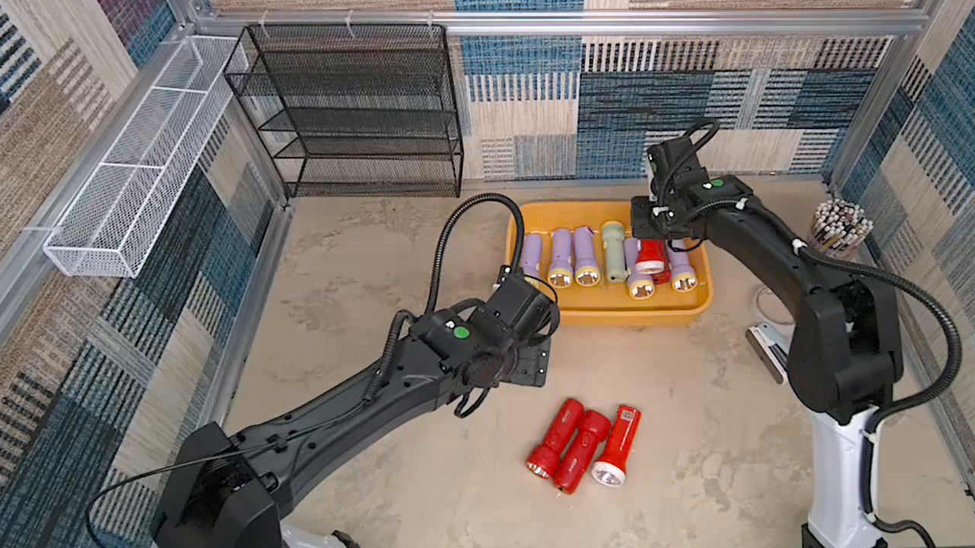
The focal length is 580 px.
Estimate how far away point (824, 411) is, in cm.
57.1
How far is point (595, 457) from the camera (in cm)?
85.0
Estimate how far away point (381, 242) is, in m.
1.139
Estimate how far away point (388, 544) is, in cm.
79.9
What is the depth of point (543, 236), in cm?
111.4
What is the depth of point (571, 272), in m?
1.035
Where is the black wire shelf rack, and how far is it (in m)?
(345, 109), 1.116 m
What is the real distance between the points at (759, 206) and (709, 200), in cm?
5.8
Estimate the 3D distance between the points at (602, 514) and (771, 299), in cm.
47.9
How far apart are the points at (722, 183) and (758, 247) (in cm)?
11.9
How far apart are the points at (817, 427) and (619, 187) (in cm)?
71.5
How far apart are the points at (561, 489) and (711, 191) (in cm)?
46.4
